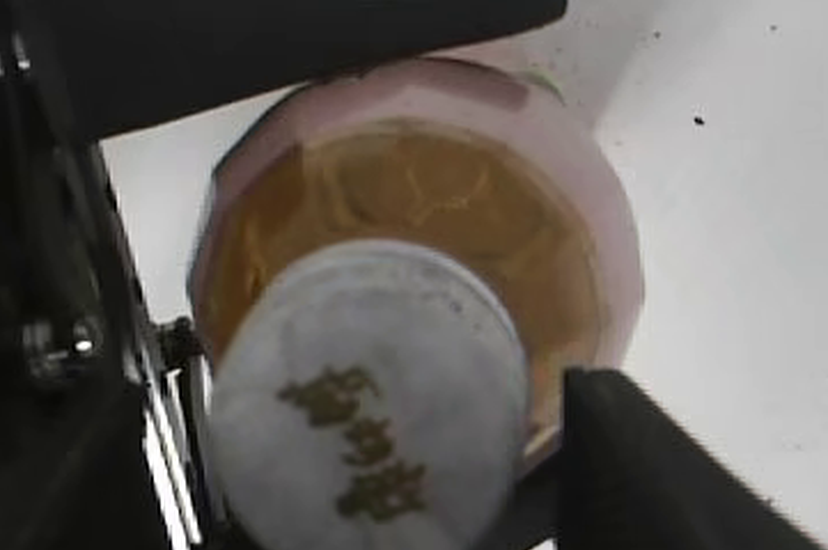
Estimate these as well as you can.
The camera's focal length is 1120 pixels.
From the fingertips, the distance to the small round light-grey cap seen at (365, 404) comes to 3.6 centimeters.
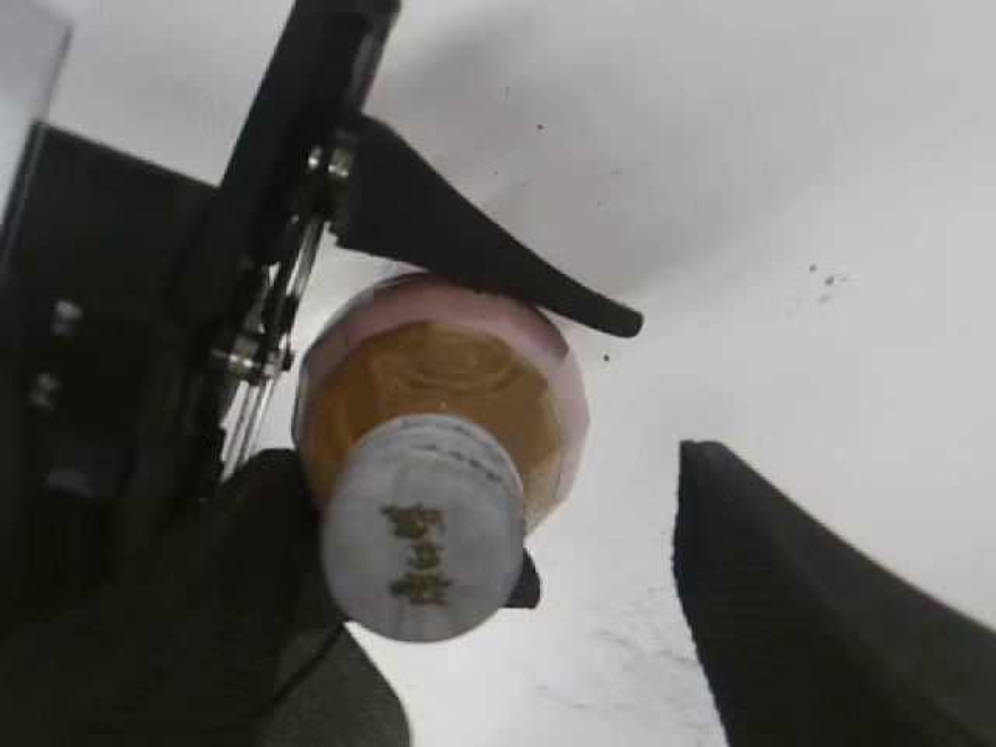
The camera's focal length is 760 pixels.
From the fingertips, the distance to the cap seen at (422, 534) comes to 2.9 centimeters.
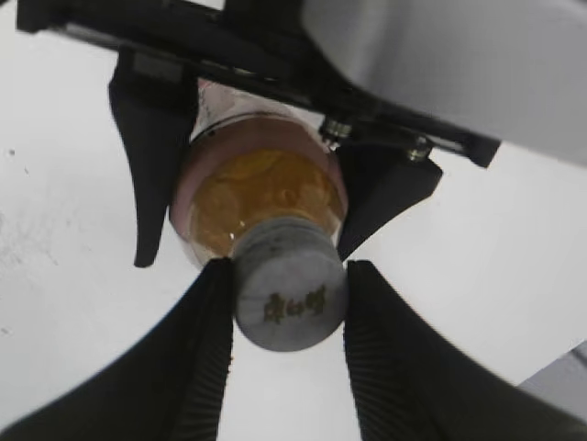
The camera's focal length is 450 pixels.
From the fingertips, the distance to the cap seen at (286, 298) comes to 2.6 centimeters.
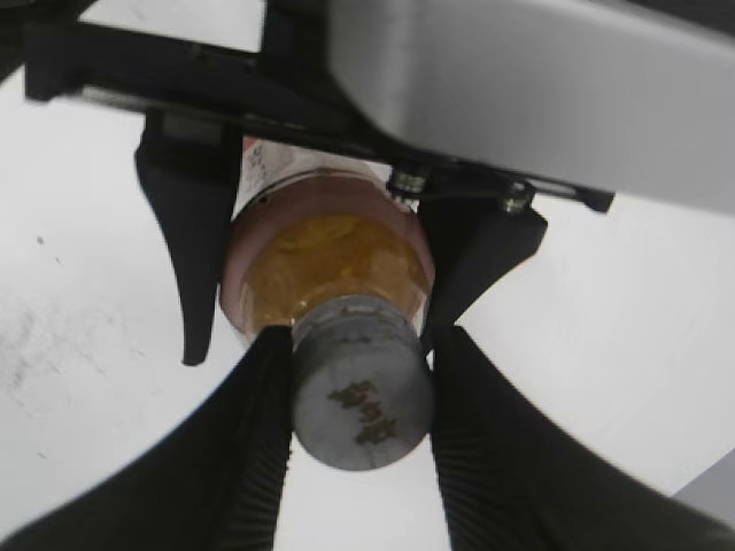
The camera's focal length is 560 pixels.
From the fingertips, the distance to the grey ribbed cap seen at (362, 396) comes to 2.3 centimeters.
